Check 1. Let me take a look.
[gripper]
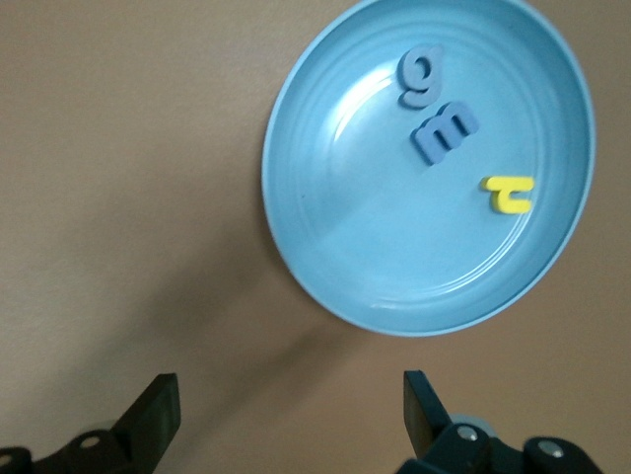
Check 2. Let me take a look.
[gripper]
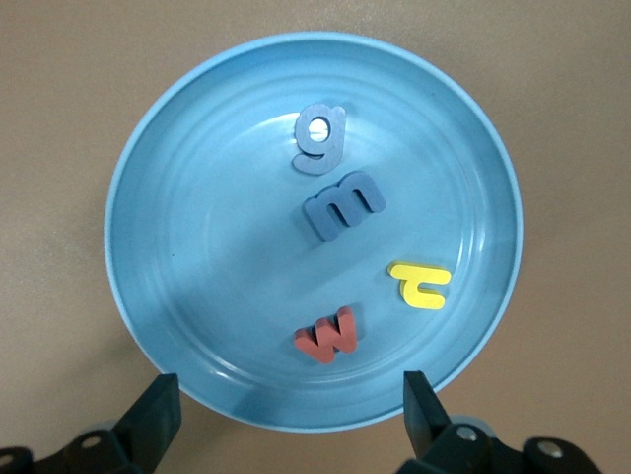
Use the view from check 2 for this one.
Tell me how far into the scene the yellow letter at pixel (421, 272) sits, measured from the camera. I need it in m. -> ~0.199 m.
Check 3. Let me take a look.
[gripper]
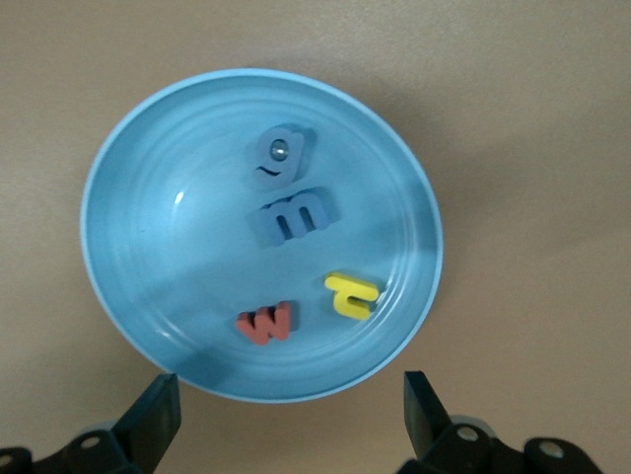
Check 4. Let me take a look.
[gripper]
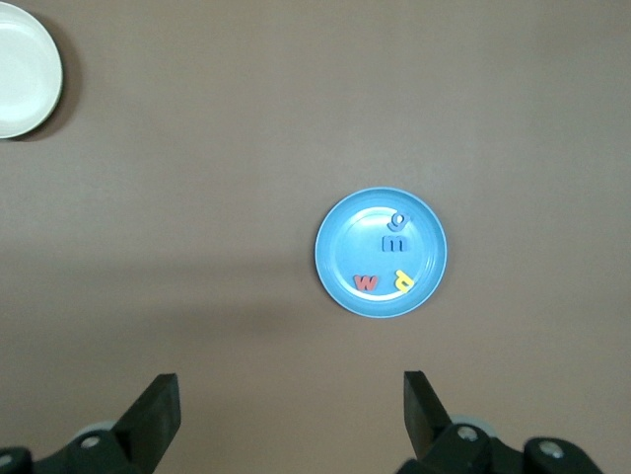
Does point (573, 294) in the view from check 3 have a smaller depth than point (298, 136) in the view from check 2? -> No.
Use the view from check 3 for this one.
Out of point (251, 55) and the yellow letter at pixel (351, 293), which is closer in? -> Point (251, 55).
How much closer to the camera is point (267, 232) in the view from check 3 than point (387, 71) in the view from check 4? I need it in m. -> 0.358 m.
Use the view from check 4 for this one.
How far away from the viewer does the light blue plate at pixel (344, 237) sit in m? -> ~0.588 m.
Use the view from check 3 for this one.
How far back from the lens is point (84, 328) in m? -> ~0.258 m.
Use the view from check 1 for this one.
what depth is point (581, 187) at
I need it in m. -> ~0.229 m.
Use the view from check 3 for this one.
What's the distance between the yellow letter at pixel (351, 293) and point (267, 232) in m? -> ~0.062 m.
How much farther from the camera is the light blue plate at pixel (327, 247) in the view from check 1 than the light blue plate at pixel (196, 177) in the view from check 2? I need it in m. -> 0.045 m.
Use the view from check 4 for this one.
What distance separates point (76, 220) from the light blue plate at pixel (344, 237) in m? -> ~0.425 m.
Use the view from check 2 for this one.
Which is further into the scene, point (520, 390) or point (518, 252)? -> Point (520, 390).
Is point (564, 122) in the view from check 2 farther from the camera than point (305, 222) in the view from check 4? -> No.
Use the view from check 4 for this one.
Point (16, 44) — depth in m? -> ~0.583 m.
